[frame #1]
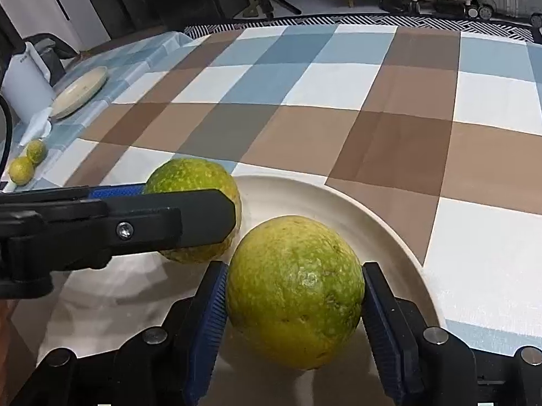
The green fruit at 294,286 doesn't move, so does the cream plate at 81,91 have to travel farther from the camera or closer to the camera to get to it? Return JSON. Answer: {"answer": "closer"}
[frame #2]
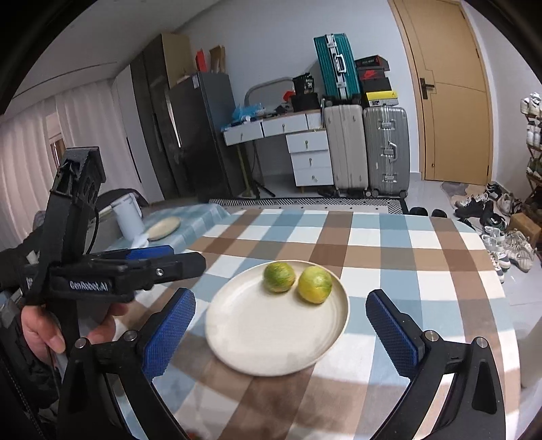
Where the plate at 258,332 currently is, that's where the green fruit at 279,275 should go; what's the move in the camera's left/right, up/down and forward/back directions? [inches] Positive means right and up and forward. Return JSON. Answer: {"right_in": -1.1, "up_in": -2.8, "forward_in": -1.3}
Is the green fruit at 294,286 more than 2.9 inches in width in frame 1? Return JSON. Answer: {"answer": false}
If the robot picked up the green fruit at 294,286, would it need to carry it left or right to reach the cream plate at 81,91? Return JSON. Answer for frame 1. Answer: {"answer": "left"}
